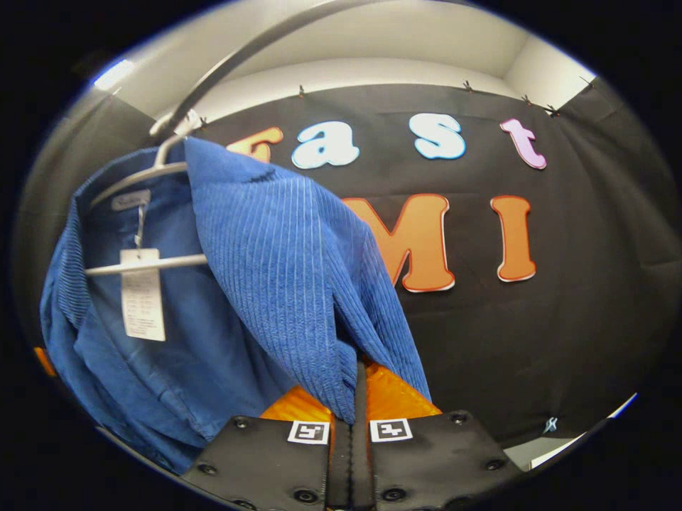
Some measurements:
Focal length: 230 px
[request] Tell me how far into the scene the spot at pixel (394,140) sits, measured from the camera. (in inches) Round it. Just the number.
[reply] 28
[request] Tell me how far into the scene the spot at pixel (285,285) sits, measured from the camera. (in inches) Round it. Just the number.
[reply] 4
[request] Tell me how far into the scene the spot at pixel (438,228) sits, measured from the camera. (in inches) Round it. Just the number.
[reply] 25
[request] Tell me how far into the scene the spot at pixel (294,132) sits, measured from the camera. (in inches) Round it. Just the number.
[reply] 31
